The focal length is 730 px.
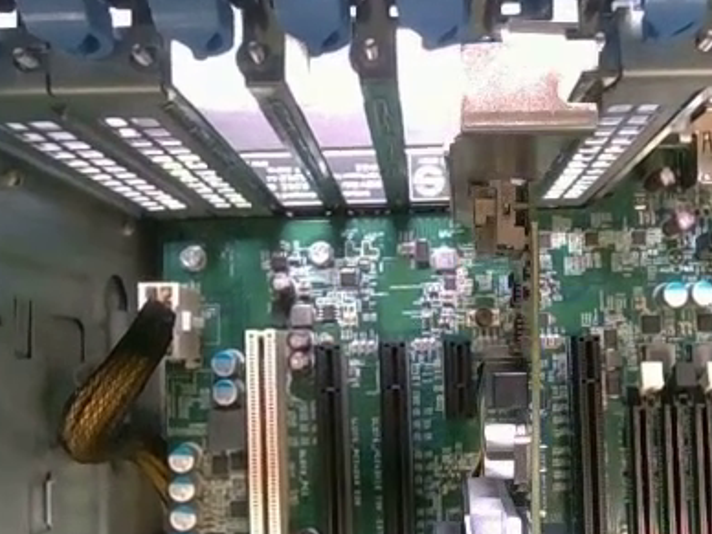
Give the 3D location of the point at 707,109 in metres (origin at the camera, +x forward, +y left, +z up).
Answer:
(0.203, -0.101, 0.046)

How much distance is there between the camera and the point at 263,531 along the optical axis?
0.217 meters

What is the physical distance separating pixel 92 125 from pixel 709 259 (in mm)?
186

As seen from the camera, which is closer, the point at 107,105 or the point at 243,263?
the point at 107,105

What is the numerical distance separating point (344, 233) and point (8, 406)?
11.2 centimetres

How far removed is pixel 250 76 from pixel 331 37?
0.056ft

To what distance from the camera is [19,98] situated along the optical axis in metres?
0.140

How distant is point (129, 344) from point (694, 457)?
0.173 metres

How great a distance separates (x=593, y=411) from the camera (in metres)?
0.219

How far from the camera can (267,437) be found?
0.222 metres

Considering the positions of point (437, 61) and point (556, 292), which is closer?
point (437, 61)

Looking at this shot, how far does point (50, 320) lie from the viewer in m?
0.190

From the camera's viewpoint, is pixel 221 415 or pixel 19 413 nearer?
pixel 19 413

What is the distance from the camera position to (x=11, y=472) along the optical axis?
16.8cm

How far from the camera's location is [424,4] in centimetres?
12.2

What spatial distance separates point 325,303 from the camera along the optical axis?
0.239 metres

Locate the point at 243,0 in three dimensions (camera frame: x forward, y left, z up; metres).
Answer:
(0.134, 0.019, 0.046)

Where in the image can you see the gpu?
(498,441)
